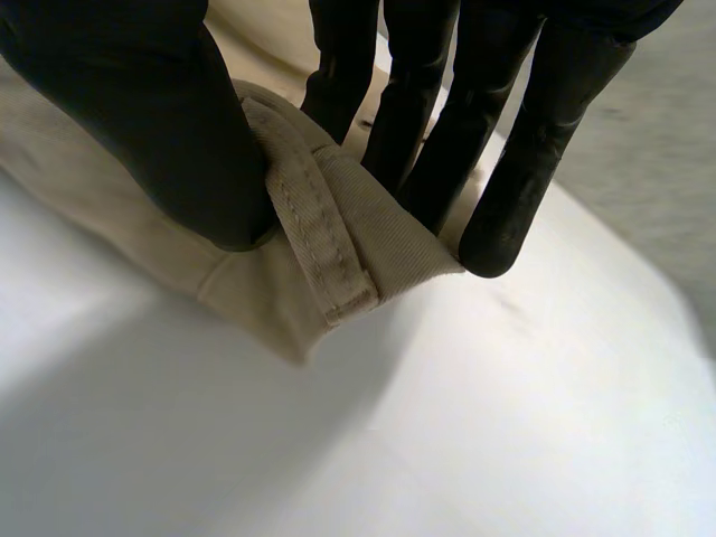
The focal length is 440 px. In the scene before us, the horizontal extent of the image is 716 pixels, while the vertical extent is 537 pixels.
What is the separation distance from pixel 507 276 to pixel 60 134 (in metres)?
0.279

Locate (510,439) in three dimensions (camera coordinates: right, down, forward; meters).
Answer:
(0.076, 0.084, 0.212)

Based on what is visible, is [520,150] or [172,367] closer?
[520,150]

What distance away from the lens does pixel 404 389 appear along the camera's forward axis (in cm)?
19.6

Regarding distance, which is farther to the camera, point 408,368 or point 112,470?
point 408,368

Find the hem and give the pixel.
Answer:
(335, 241)

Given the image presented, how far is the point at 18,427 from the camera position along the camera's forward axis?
114 mm

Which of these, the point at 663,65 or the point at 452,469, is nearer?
the point at 452,469

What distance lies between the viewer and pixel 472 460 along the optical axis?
0.625 ft

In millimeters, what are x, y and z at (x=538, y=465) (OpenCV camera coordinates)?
(89, 97, 210)

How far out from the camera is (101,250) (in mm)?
158

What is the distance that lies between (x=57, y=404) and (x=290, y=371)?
76 mm

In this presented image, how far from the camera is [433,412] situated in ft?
0.642

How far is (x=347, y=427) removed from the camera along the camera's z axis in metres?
0.168

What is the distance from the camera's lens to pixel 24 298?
0.444 feet

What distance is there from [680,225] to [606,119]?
17.0cm

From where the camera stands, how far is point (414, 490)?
0.166 m

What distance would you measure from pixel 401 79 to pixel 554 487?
19.5 cm
